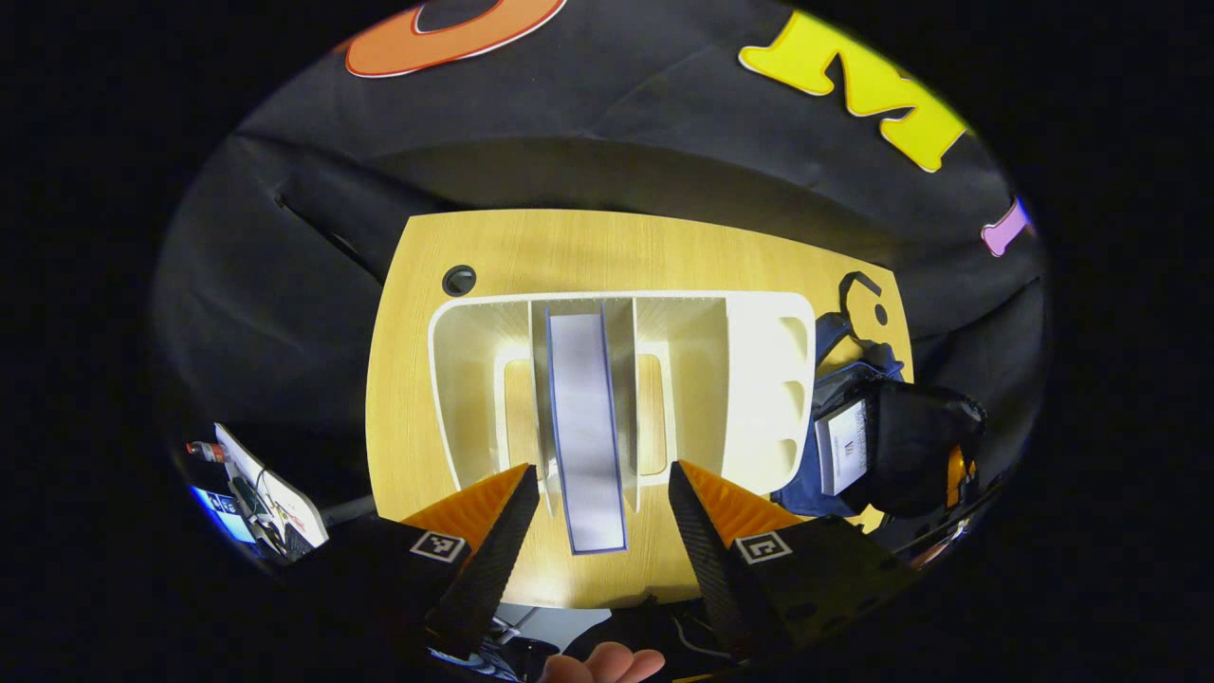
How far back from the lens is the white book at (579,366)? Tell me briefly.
Somewhere near 158 millimeters.
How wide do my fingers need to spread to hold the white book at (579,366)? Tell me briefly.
Best guess: 31 millimeters.
